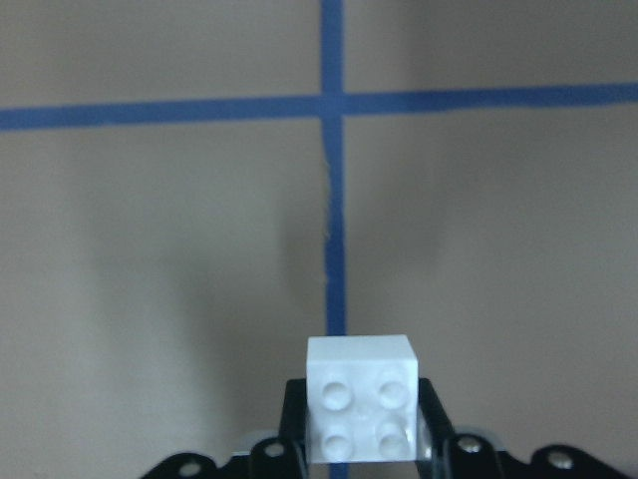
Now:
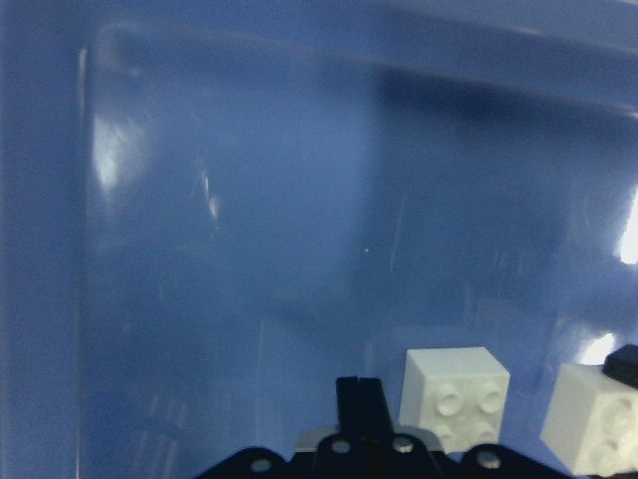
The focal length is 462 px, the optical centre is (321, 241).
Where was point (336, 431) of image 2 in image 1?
on the gripper
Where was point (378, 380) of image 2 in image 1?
on the gripper
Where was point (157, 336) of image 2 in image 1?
out of view
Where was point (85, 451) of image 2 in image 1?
out of view
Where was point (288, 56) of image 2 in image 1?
out of view
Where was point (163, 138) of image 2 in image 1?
out of view
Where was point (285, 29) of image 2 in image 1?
out of view
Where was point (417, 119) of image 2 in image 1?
out of view
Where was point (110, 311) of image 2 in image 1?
out of view
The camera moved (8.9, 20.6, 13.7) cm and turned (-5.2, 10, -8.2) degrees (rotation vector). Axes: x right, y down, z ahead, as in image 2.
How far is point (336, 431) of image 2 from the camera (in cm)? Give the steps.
Match in image 1: it moves with the camera, so can't triangulate
Depth ~ 12.9 cm
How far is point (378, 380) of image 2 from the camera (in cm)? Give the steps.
Match in image 1: it moves with the camera, so can't triangulate
Depth ~ 15.6 cm
